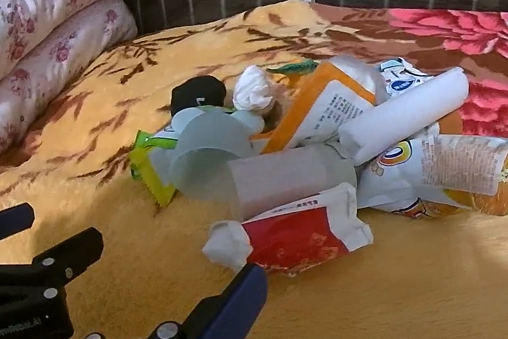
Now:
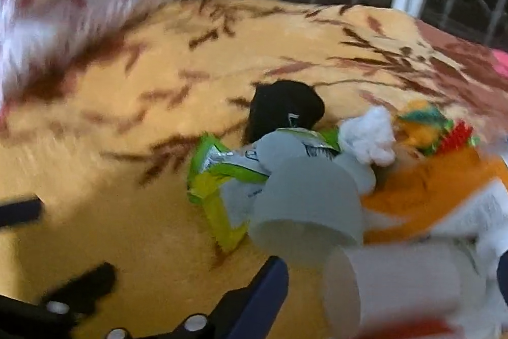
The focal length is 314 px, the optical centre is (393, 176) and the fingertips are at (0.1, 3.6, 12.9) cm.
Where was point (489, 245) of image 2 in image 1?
[345, 134]
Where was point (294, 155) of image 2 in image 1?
[196, 116]
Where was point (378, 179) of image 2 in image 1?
[269, 123]
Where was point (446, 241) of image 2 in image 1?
[316, 143]
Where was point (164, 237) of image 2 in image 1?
[119, 211]
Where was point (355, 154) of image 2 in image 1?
[241, 105]
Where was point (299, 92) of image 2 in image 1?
[204, 82]
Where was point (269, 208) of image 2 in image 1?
[178, 152]
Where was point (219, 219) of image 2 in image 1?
[154, 183]
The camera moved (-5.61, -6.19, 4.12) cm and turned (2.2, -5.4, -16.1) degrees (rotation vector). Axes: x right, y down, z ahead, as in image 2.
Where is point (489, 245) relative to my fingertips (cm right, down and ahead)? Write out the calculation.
In image 1: (345, 134)
Lens distortion: small
Without the rotation = (345, 134) rotated by (-2.2, 5.4, 16.1) degrees = (386, 139)
Disparity in y = 139 - 245 = -106 px
Pixels from centre = 139 - 176 = -37 px
Depth = (focal length * move down - pixels from centre * move ahead) / disparity = (314 * (-6.19) - (-37) * 4.12) / (-106) = (-1943.66 - (-152.44)) / (-106) = -1791.22 / (-106) = 16.9 cm
Right of the camera ≈ 5.4 cm
Down from the camera ≈ 3.9 cm
Offset = (right, down, depth) - fingertips = (5.4, 3.9, 16.9) - (0.1, 3.6, 12.9) = (5.3, 0.3, 4.0) cm
Is that point where the fingertips would close? no
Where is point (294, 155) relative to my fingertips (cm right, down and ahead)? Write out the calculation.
In image 1: (196, 116)
Lens distortion: too large to triangulate
Depth ≈ 18.5 cm
Right of the camera ≈ -6.0 cm
Down from the camera ≈ -1.2 cm
Offset = (right, down, depth) - fingertips = (-6.0, -1.2, 18.5) - (0.1, 3.6, 12.9) = (-6.1, -4.8, 5.6) cm
Is that point where the fingertips would close? no
